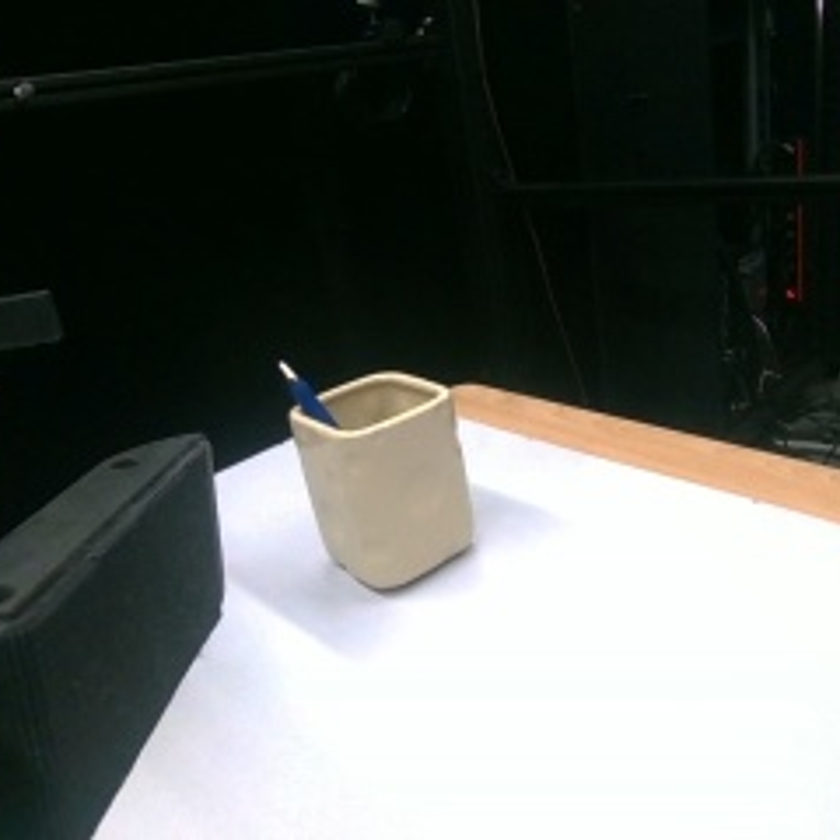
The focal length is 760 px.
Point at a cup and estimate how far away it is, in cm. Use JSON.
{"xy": [386, 477], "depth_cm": 42.7}
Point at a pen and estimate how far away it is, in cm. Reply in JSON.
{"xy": [306, 393], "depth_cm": 46.0}
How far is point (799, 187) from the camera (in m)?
1.085
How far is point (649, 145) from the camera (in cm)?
143.3
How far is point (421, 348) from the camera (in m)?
1.437
